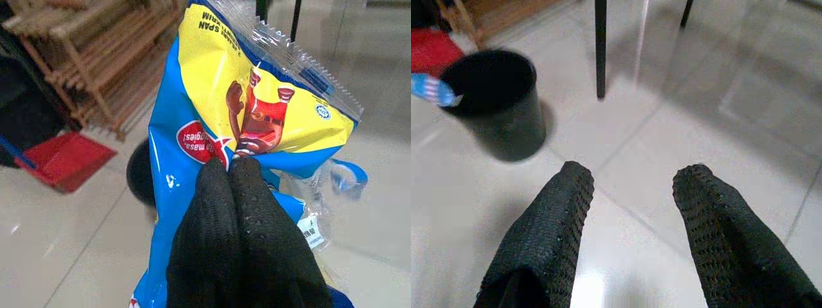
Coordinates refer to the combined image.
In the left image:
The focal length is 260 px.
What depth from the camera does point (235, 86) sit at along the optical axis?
0.104m

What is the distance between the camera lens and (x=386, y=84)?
1.027 meters

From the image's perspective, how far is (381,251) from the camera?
666 millimetres

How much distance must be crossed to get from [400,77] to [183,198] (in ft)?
4.179

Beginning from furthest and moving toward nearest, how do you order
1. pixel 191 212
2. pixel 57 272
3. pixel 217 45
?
pixel 57 272 → pixel 217 45 → pixel 191 212

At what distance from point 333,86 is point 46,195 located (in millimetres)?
994

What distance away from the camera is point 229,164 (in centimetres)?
10.0

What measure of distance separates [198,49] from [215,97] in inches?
0.79

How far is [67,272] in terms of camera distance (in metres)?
0.738

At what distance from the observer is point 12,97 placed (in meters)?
0.888

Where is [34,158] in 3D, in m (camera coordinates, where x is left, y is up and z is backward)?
(0.619, -0.021, -0.934)

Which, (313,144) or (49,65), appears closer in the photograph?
(313,144)

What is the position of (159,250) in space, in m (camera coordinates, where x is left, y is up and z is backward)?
(0.019, -0.039, -0.104)

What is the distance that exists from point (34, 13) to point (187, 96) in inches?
37.27

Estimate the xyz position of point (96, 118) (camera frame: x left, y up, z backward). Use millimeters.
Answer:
(439, 138, -1034)

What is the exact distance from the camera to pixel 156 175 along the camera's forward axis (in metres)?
0.109

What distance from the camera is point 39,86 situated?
0.888 meters

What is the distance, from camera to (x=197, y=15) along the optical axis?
0.096 m

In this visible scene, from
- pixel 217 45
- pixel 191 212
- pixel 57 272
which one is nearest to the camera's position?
pixel 191 212

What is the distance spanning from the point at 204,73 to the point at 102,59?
3.145 ft

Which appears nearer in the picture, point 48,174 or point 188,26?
point 188,26

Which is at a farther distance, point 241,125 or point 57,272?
point 57,272
